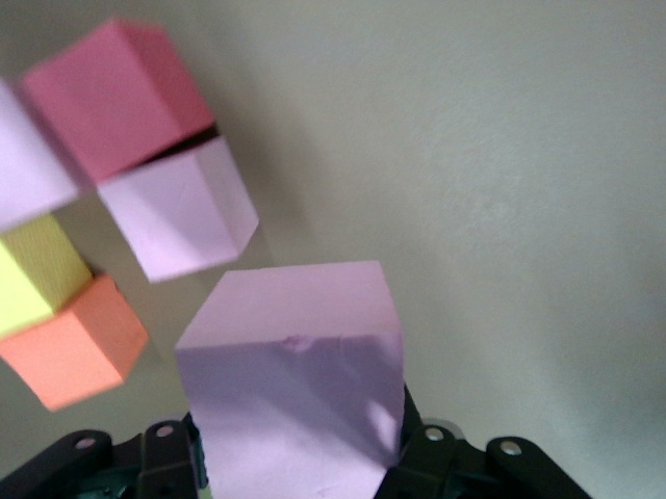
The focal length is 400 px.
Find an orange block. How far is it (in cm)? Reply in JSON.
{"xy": [74, 343], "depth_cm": 26.6}
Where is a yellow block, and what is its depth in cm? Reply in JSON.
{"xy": [36, 277], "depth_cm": 25.4}
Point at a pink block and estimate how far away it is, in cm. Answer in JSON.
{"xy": [297, 386], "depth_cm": 11.4}
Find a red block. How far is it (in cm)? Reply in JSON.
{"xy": [114, 99], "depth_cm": 19.6}
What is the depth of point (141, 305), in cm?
31.9
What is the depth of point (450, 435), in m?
0.115
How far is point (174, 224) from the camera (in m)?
0.226
